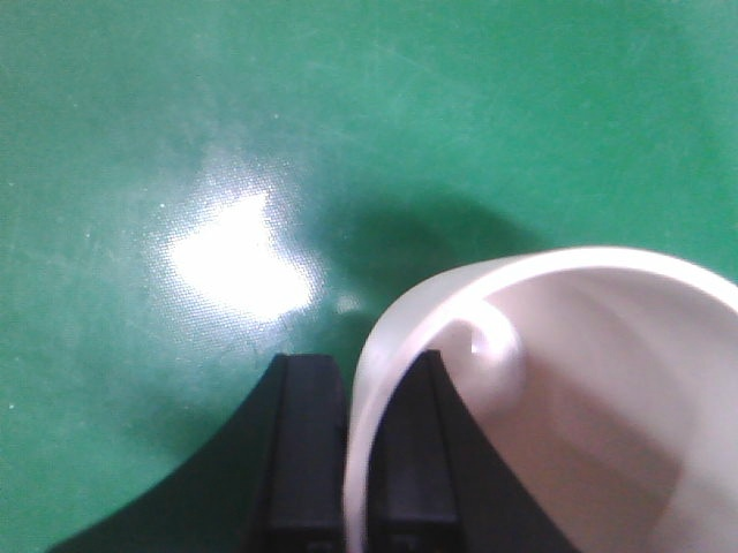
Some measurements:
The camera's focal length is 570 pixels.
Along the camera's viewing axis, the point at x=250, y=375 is 19.1 cm out.
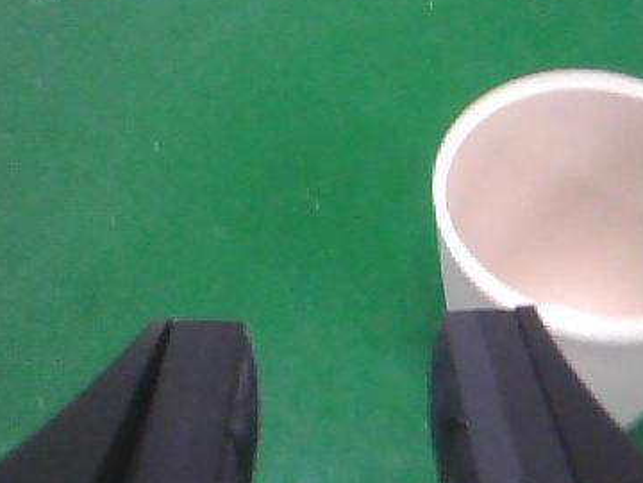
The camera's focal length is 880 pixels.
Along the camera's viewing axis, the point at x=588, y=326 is 20.0 cm out.
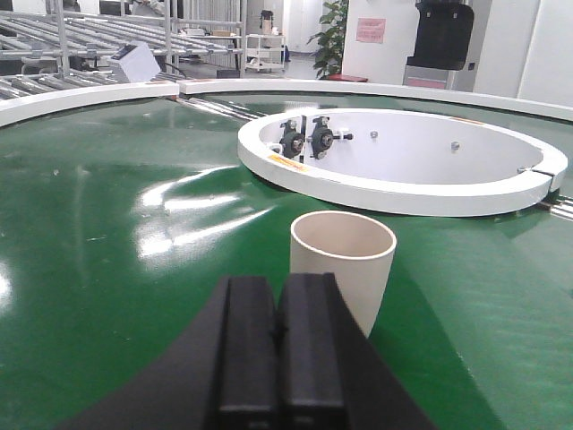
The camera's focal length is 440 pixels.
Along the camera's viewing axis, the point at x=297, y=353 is 8.7 cm out.
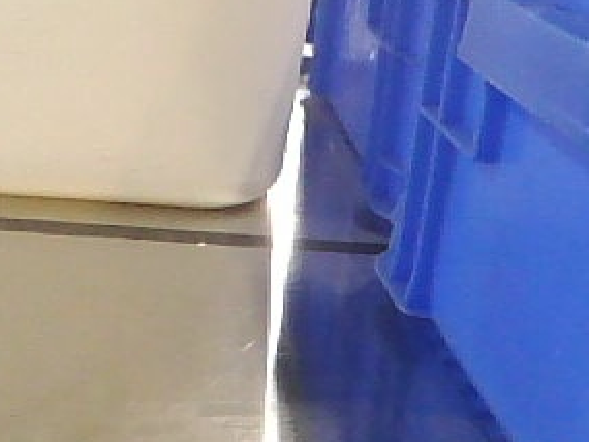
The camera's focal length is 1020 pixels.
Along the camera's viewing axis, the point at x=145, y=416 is 33.8 cm out.
